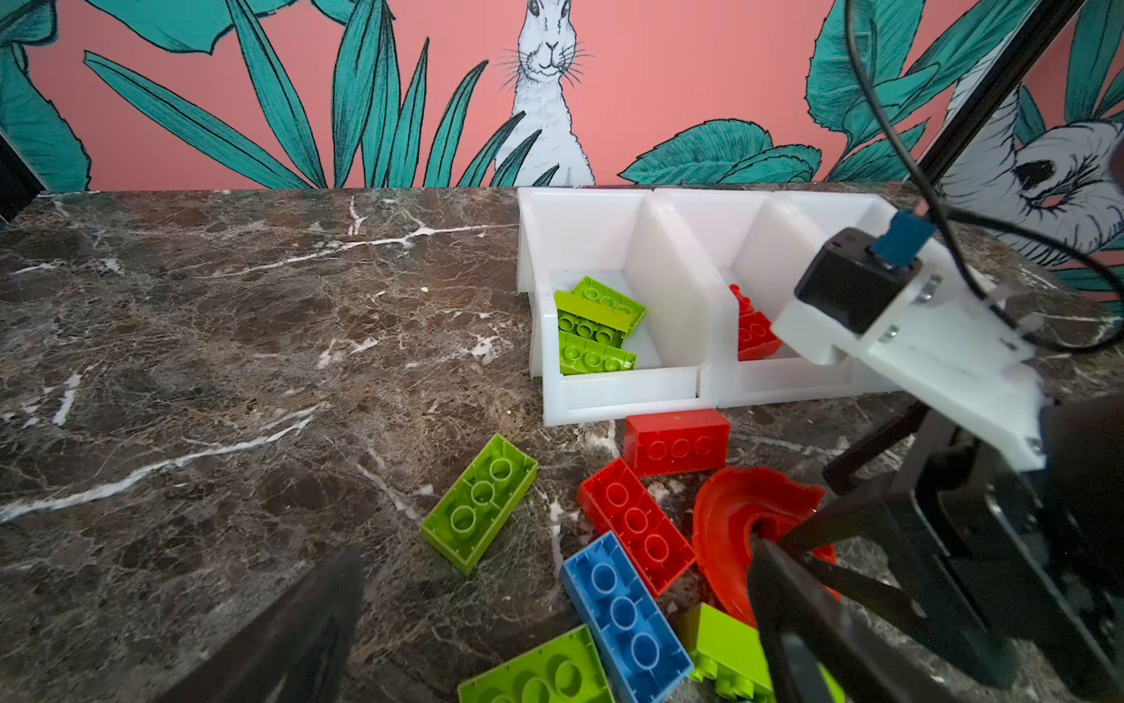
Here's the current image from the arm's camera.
- required jaw opening for the studs-up red brick at x=673, y=443: 3.6 cm
- length of the studs-up red brick at x=673, y=443: 6.9 cm
- camera-to-blue brick at x=646, y=657 distance: 18.4 cm
- the studs-up red brick at x=673, y=443 distance from lens: 24.8 cm
